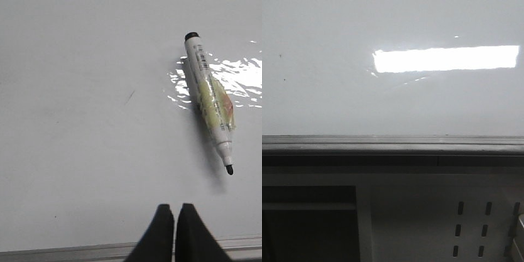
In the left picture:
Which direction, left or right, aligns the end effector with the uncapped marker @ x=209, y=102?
Right.
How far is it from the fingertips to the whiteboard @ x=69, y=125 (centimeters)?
18.5 cm.
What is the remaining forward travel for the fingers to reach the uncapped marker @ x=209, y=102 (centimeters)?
15.2 cm.
